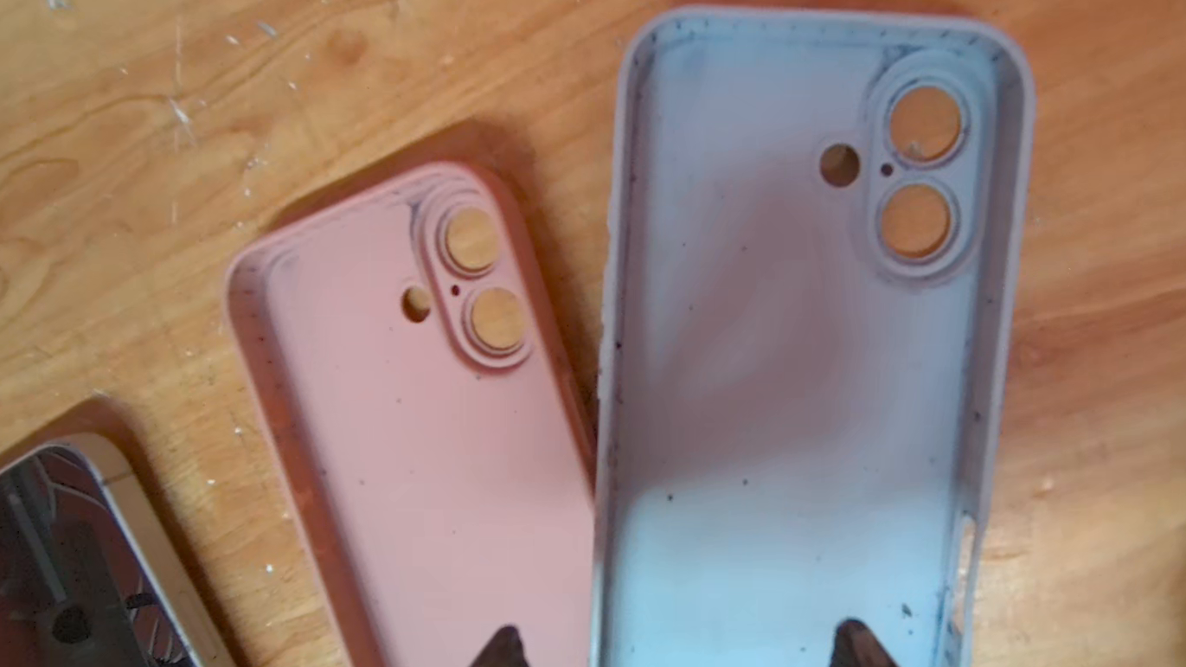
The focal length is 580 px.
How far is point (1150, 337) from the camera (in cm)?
11.3
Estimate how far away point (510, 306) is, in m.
0.131
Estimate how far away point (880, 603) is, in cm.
12.4
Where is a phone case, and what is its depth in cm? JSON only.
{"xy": [801, 378], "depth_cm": 12.0}
